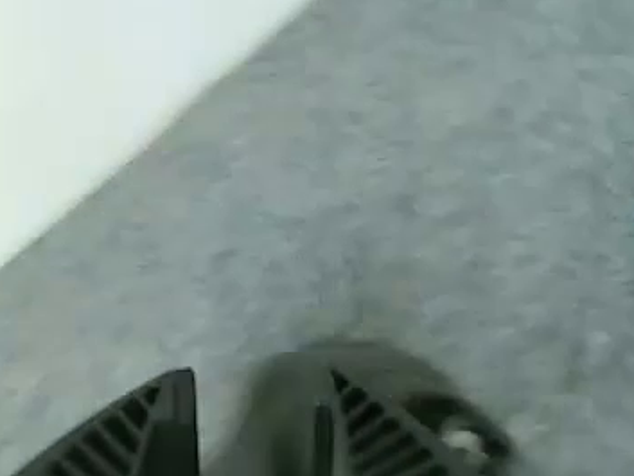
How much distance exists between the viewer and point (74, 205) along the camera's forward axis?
1.531 feet

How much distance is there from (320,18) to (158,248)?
0.187 m

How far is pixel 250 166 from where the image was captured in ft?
1.501

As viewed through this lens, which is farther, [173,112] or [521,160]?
[173,112]

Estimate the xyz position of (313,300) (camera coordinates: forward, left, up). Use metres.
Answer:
(0.400, 0.002, -0.031)

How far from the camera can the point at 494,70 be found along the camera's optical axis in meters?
0.464

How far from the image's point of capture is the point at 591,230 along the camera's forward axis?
39.6 centimetres

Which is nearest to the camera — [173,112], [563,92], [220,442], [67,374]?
[220,442]

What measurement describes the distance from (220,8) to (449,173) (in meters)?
0.168

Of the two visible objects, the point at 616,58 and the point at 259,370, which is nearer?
the point at 259,370

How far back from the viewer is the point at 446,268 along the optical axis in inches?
15.64

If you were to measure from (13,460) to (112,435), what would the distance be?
0.302 m

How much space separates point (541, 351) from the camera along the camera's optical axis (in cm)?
36.6

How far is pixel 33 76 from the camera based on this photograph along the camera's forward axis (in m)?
0.403

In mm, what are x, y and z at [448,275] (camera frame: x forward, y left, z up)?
(395, -62, -18)

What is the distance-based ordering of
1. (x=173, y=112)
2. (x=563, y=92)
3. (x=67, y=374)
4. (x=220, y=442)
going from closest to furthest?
1. (x=220, y=442)
2. (x=67, y=374)
3. (x=563, y=92)
4. (x=173, y=112)

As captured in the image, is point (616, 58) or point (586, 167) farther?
point (616, 58)

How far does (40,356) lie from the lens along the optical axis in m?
0.410

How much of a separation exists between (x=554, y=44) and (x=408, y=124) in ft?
0.307

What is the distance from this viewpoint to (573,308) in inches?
14.77

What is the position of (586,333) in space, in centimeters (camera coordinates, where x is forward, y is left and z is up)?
(36.8, -11.7, -4.2)
